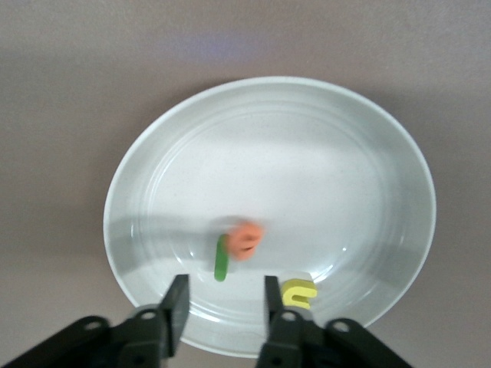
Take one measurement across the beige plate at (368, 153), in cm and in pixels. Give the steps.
True size ≈ 19.1 cm
Opposite edges: (108, 259), (427, 166)
Apparent size = √((427 − 108)² + (259 − 166)²) = 332 px
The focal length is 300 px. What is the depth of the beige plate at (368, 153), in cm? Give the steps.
Depth = focal length × true size / apparent size = 300 × 19.1 / 332 = 17.3 cm
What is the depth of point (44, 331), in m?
0.23
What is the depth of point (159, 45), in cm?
15.6
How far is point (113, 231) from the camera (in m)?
0.17
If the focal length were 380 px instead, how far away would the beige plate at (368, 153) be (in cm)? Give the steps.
Depth = focal length × true size / apparent size = 380 × 19.1 / 332 = 21.9 cm
